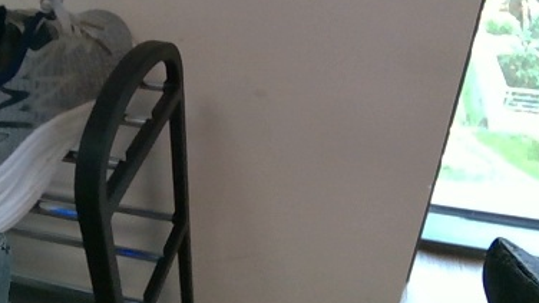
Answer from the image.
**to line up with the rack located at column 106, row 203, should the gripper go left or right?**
Left.

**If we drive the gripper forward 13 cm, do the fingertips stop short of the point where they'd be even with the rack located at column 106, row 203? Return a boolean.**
True

